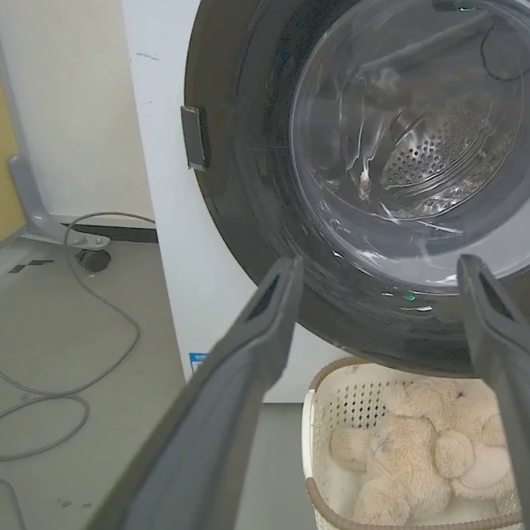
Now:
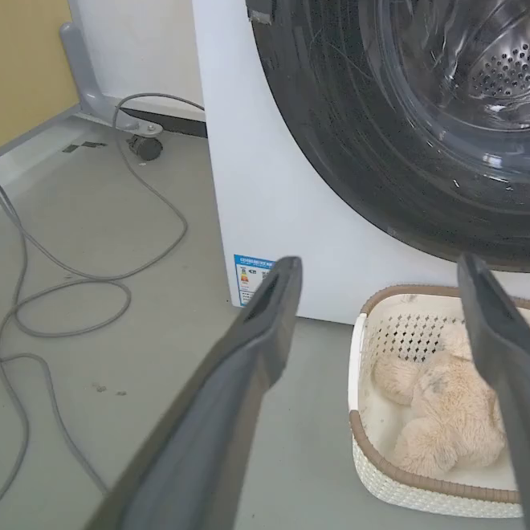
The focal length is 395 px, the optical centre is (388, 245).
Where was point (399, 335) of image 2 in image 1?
[349, 405]
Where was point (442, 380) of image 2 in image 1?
[389, 439]
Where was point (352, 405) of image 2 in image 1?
[308, 475]
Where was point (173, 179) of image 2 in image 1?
[122, 286]
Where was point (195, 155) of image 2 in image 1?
[144, 260]
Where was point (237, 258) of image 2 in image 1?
[192, 355]
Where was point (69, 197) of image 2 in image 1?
[19, 318]
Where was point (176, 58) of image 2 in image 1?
[121, 175]
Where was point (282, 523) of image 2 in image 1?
out of view
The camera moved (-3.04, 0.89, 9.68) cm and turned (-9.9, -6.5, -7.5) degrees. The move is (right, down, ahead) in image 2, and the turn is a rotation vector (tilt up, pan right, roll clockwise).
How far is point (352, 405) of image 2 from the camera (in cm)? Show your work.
Same point in image 1: (308, 475)
Lens distortion: small
Corrected for the turn = (308, 475) rotated by (9.9, 6.5, 7.5) degrees = (336, 380)
Disparity in y = 380 - 405 = -25 px
Pixels from centre = 380 - 245 = 135 px
Depth = (focal length * move down - pixels from centre * move ahead) / disparity = (395 * 0.89 - 135 * 9.68) / (-25) = (351.55 - 1306.8) / (-25) = -955.25 / (-25) = 38.2 cm
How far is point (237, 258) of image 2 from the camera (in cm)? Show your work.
Same point in image 1: (192, 355)
Lens distortion: small
Corrected for the turn = (192, 355) rotated by (9.9, 6.5, 7.5) degrees = (242, 259)
Disparity in x = 242 - 237 = 5 px, too small to triangulate
Depth ≈ 53.3 cm
